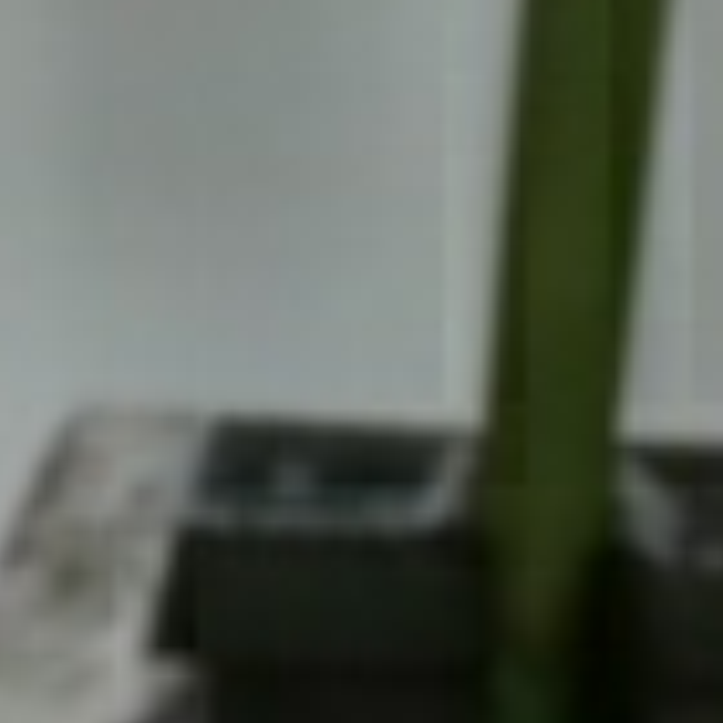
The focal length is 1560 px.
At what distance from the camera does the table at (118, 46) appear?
Roughly 26.4 centimetres.
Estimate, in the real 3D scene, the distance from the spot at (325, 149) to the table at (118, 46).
Roughly 3.8 centimetres.
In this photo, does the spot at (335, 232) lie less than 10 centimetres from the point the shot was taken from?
No.
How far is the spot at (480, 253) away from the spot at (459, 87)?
Roughly 3.1 centimetres.
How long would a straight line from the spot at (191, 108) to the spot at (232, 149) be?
Roughly 1.0 centimetres.
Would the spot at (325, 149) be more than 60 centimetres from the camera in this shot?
No.
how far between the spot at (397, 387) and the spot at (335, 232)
Roughly 3.3 centimetres.
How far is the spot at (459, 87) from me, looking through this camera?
Roughly 26.8 centimetres.
